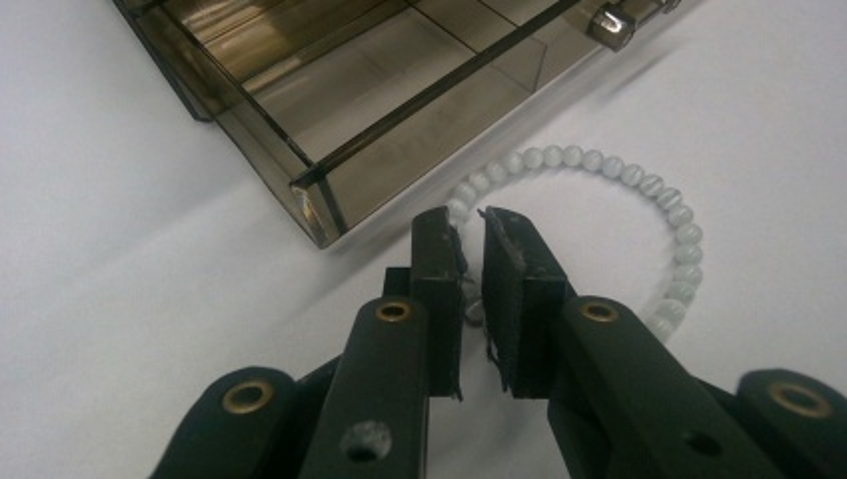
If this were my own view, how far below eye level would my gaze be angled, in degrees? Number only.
63
